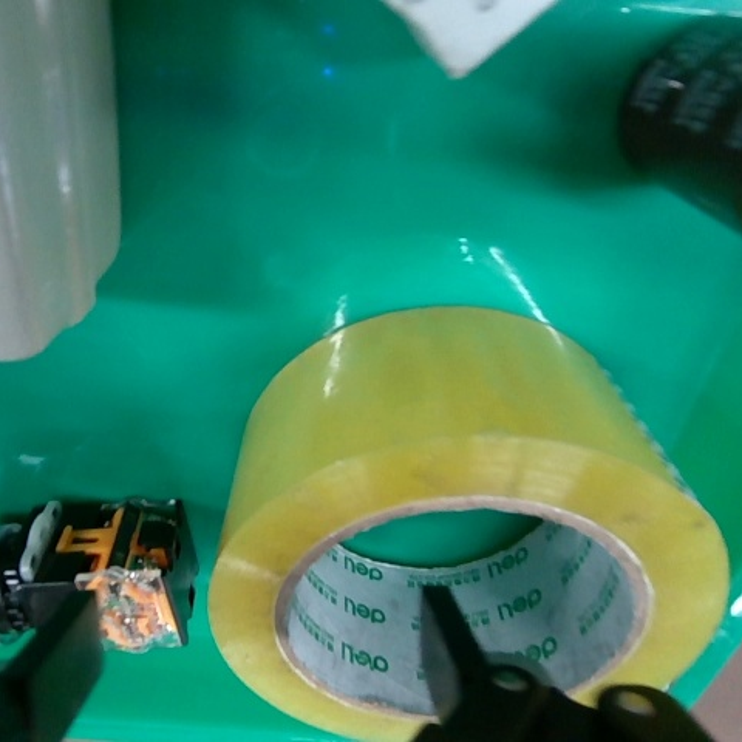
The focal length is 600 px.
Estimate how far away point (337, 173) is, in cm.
12.6
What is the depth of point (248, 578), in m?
0.13
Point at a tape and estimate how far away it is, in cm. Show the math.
Position in the image: (452, 408)
Opposite edges: (219, 561), (672, 472)
Size in pixels = sqrt((672 - 219)**2 + (561 - 472)**2) = 462 px
Real size ~ 9.0 cm
Distance = focal length * real size / size in pixels = 600 * 9.0 / 462 = 11.7 cm
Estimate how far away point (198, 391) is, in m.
0.16
